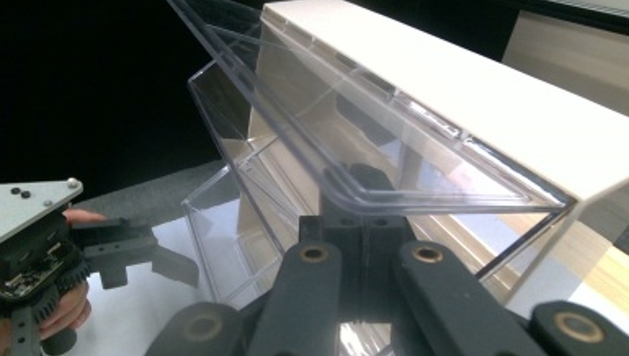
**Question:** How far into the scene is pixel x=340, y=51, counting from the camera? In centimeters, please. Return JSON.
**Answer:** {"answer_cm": 21.1}

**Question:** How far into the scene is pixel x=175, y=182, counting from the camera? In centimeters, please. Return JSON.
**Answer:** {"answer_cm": 145.2}

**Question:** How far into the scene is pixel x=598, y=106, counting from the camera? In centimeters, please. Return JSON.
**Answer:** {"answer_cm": 15.0}

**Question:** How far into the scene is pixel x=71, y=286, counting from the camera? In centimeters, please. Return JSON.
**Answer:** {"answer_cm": 24.6}

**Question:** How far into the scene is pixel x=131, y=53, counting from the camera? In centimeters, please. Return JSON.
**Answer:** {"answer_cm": 106.2}

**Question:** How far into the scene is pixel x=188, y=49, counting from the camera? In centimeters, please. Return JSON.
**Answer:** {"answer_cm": 113.4}

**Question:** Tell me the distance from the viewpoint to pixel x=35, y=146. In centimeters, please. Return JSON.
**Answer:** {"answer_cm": 110.5}

